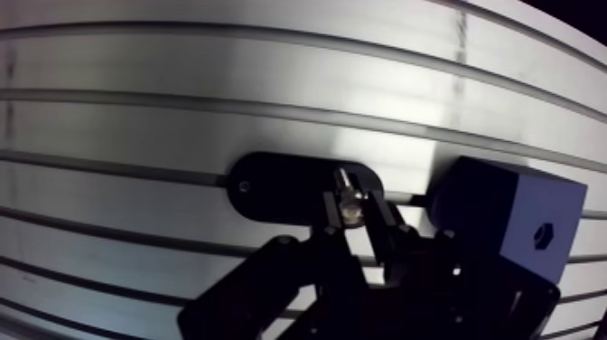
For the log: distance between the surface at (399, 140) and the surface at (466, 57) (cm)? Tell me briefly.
Approximately 8.3 cm.
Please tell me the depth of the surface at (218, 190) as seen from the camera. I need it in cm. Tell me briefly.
23.1 cm from the camera.
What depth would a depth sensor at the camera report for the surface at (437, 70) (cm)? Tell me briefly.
Looks like 22.3 cm.
